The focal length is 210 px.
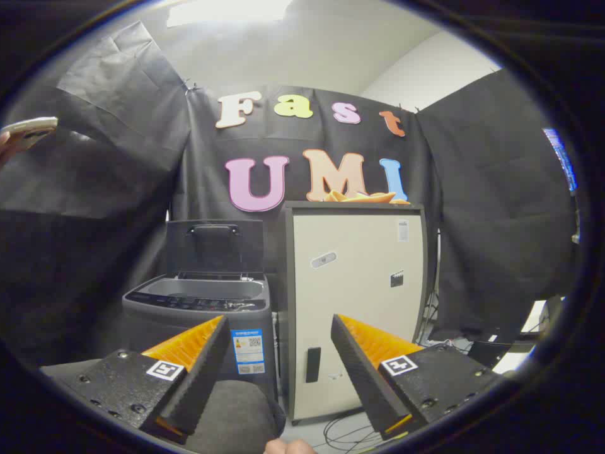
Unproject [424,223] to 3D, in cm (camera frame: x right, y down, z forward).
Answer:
(31.9, -1.4, 47.3)

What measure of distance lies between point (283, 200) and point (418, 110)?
1445 mm

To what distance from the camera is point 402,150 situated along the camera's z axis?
3.722ft

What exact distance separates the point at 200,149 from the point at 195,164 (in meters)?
0.10

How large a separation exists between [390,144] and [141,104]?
4.381 ft

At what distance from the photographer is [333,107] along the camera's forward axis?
1.08 metres

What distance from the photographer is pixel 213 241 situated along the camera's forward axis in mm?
645

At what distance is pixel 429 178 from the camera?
44.56 inches

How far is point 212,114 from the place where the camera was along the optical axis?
888 millimetres

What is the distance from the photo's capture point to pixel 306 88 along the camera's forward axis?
1066mm

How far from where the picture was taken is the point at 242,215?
3.005 ft

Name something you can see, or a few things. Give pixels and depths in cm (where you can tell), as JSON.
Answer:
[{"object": "dark grey top-loading washing machine", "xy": [199, 315], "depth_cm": 34.8}, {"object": "bar handle", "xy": [214, 229], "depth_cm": 64.8}, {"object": "crumpled orange cloth garment", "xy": [363, 197]}]

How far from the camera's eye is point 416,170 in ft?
3.69

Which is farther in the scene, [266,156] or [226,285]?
[266,156]

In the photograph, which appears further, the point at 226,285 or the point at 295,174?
the point at 295,174

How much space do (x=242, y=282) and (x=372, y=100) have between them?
5.216 feet

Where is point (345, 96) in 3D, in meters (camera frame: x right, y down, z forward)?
(0.322, -1.042, 1.139)
